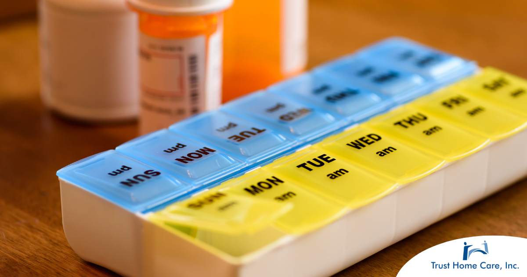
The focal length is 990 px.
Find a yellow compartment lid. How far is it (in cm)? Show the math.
Position in the image: (223, 212)
Opposite edges: (149, 216), (292, 205)
Span in pixels = √((292 - 149)² + (216 - 205)²) = 143 px
True span ≈ 3.9 cm
Distance from the camera = focal length · true span / span in pixels = 990 · 3.9 / 143 = 27.0 cm
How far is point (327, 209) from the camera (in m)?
0.274
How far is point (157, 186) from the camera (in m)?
0.284
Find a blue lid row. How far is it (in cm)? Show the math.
Position in the image: (265, 126)
Opposite edges: (79, 186), (474, 63)
Span in pixels = √((474 - 79)² + (186 - 63)²) = 414 px
True span ≈ 13.7 cm
Distance from the camera = focal length · true span / span in pixels = 990 · 13.7 / 414 = 32.8 cm
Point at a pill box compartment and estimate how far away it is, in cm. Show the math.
Position in the image: (419, 60)
Opposite edges: (359, 49), (473, 73)
Span in pixels = √((473 - 359)² + (73 - 49)²) = 116 px
True span ≈ 4.5 cm
Distance from the camera = focal length · true span / span in pixels = 990 · 4.5 / 116 = 38.4 cm
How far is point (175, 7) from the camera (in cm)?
33.1
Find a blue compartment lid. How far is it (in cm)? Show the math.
Position in the image: (123, 180)
Opposite edges: (61, 169), (189, 190)
Span in pixels = √((189 - 61)² + (190 - 169)²) = 130 px
True span ≈ 3.7 cm
Distance from the camera = focal length · true span / span in pixels = 990 · 3.7 / 130 = 28.2 cm
